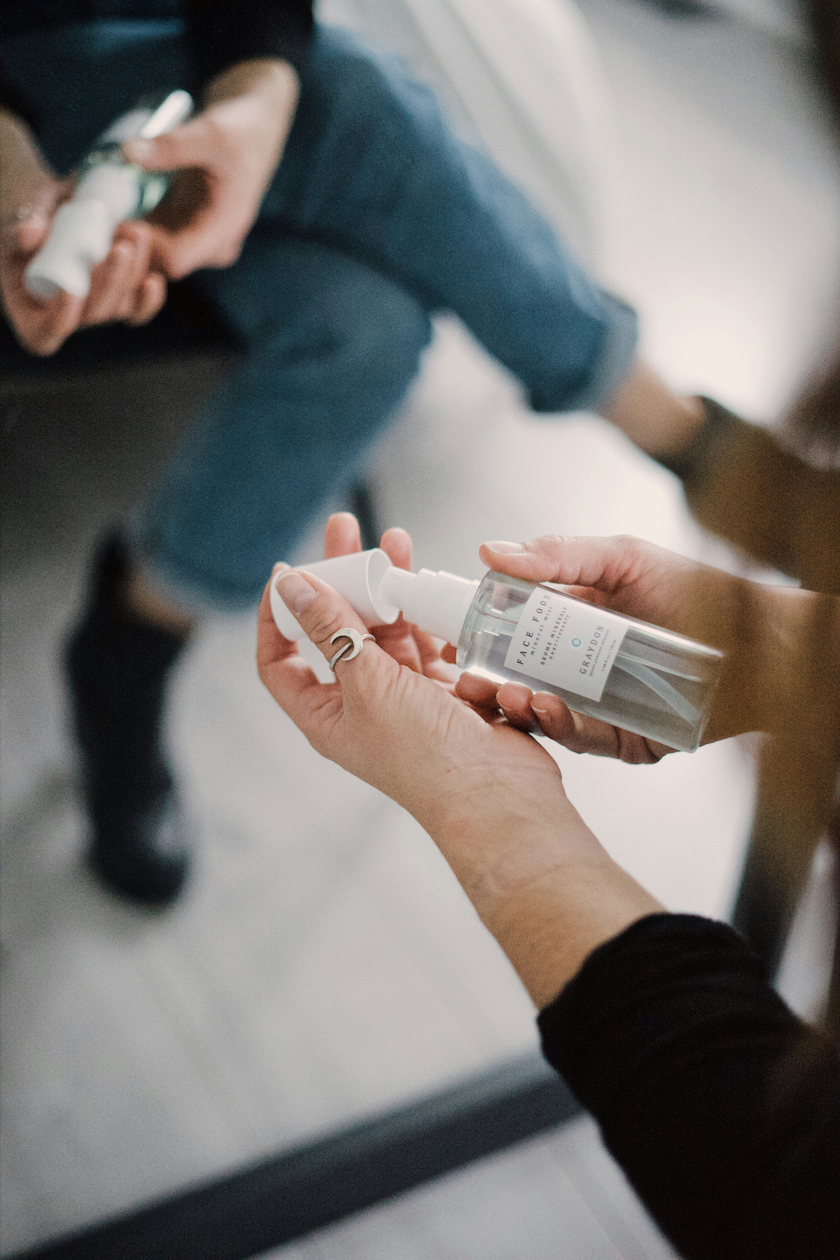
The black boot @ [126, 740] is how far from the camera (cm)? 83.1
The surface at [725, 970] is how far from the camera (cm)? 40.2
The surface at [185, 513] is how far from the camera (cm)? 70.8
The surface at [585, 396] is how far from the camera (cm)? 73.0
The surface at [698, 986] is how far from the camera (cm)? 39.4
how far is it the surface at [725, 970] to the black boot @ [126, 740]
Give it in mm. 529
